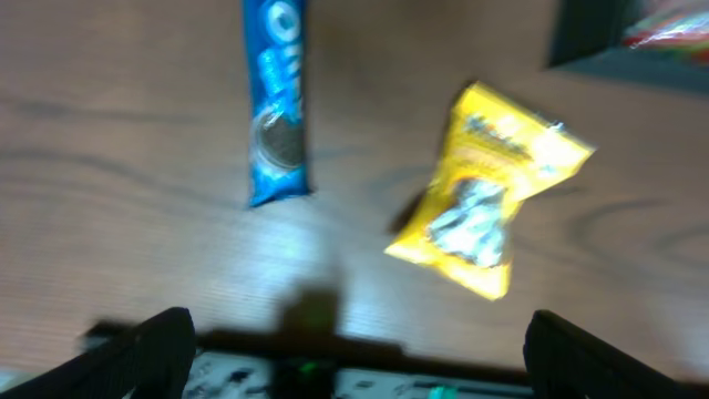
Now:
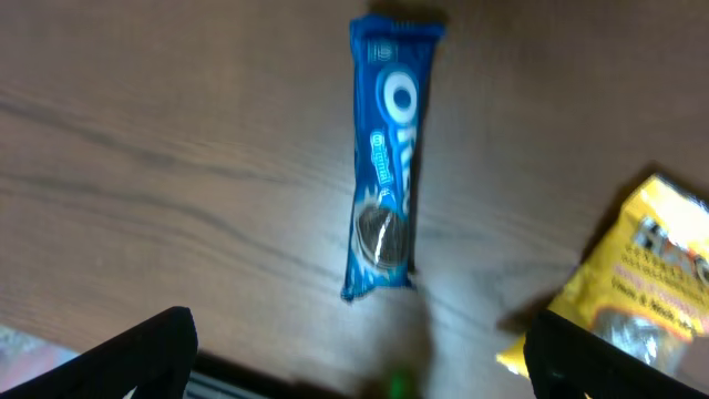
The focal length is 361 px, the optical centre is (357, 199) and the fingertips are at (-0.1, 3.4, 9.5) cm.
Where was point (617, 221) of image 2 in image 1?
[454, 119]
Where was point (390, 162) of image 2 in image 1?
[279, 74]
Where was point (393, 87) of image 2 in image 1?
[277, 11]
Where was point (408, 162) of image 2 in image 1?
[295, 74]
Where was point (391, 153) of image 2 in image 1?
[278, 66]
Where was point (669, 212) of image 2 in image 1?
[485, 104]
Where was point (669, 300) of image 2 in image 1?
[492, 163]
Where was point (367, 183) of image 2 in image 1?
[261, 98]
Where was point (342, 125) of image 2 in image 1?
[236, 64]
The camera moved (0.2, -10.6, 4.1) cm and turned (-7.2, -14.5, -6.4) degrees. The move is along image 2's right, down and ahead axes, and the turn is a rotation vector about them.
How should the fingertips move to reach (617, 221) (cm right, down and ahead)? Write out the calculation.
Same point in image 1: (454, 119)
Lens distortion: small
Corrected for the turn = (454, 119) rotated by (7.2, 14.5, 6.4) degrees = (581, 76)
Parallax in y = 76 − 221 = -145 px
Pixels from centre = 76 − 199 = -123 px
Depth = (focal length × move down − pixels from centre × move ahead) ÷ parallax = (361 × (-10.6) − (-123) × 4.1) ÷ (-145) = (-3826.6 − (-504.3)) ÷ (-145) = -3322.3 ÷ (-145) = 22.9 cm
Right of the camera ≈ 16.7 cm
Down from the camera ≈ 1.4 cm
Offset = (right, down, depth) − fingertips = (16.7, 1.4, 22.9) − (-0.1, 3.4, 9.5) = (16.8, -2.0, 13.4) cm
Between the fingers? no
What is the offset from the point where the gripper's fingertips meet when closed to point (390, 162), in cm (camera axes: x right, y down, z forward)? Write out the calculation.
Same point in image 1: (279, 74)
Lens distortion: small
Corrected for the turn = (279, 74) rotated by (7.2, 14.5, 6.4) degrees = (387, 20)
Parallax in y = 20 − 162 = -142 px
Pixels from centre = 20 − 199 = -179 px
Depth = (focal length × move down − pixels from centre × move ahead) ÷ parallax = (361 × (-10.6) − (-179) × 4.1) ÷ (-142) = (-3826.6 − (-733.9)) ÷ (-142) = -3092.7 ÷ (-142) = 21.8 cm
Right of the camera = (x − centre x) × depth ÷ focal length = (390 − 357) × 21.8 ÷ 361 = 2.0 cm
Down from the camera = (y − centre y) × depth ÷ focal length = (162 − 199) × 21.8 ÷ 361 = -2.2 cm
Offset = (right, down, depth) − fingertips = (2.0, -2.2, 21.8) − (-0.1, 3.4, 9.5) = (2.1, -5.6, 12.3) cm
Between the fingers? no
